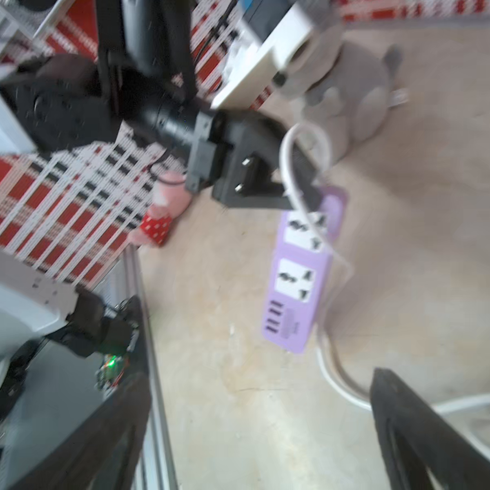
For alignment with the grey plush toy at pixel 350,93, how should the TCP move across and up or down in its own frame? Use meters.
Shift 0.124 meters to the right and 0.088 meters up.

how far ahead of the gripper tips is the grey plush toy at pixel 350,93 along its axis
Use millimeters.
That'd be 357 millimeters.

